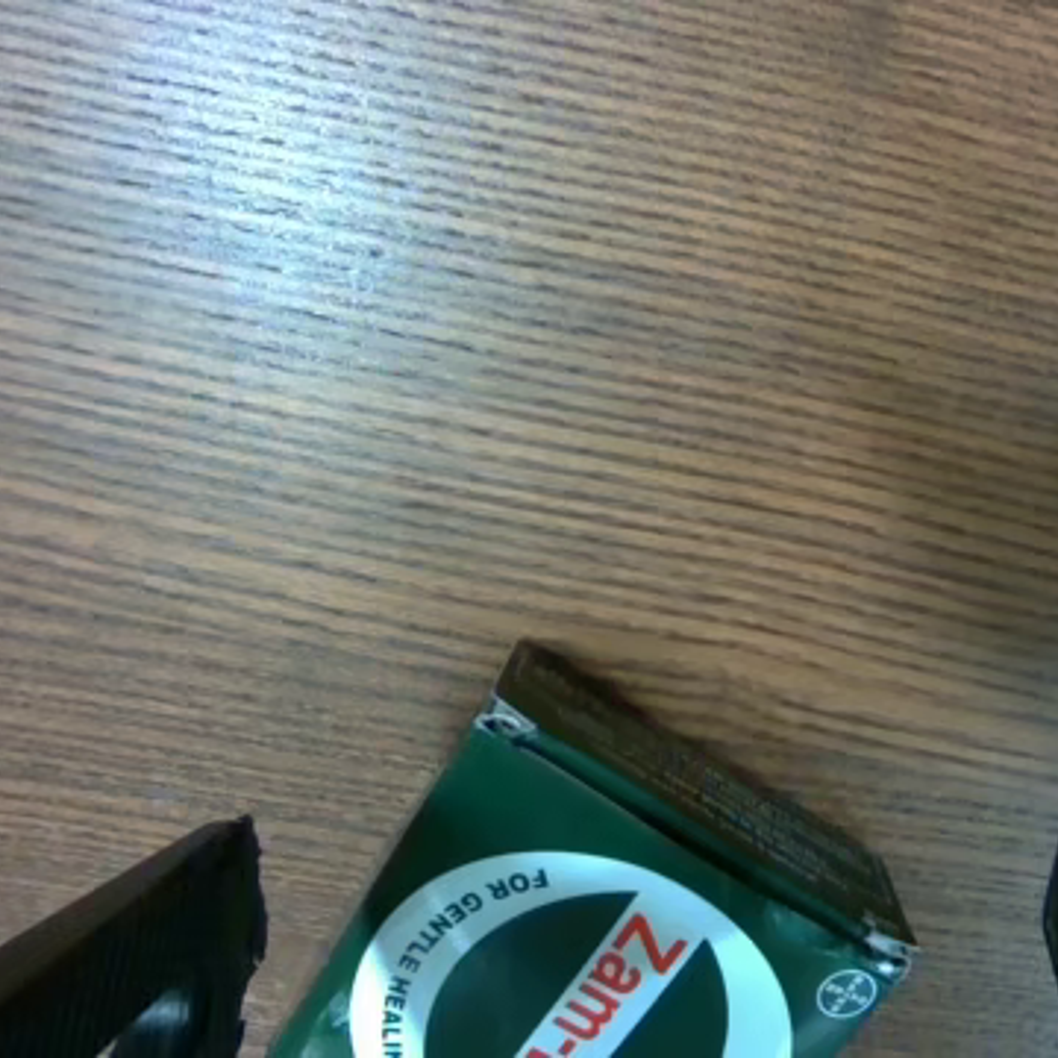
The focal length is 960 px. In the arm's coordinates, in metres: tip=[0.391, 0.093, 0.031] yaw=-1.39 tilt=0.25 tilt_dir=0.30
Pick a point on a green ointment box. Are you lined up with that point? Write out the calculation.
Green ointment box: pixel (615, 909)
Spot straight below the gripper: (664, 759)
Error right in the picture ≈ -0.006 m
Error up in the picture ≈ -0.015 m
Picture right, in the arm's axes = (cos(yaw), sin(yaw)) = (cos(-1.39), sin(-1.39)) = (0.180, -0.984)
Picture up, in the arm's axes = (-sin(yaw), cos(yaw)) = (0.984, 0.180)
Move = error right × picture right + error up × picture up = -0.006 × (0.180, -0.984) + (-0.015) × (0.984, 0.180) = (-0.016, 0.003) m
Goal = tip + move = (0.391, 0.093) + (-0.016, 0.003) = (0.375, 0.096) m
Distance to move = √((-0.016)² + 0.003²) = 0.016 m
Lined up (within 0.02 m)? 0.016 < 0.02, so yes
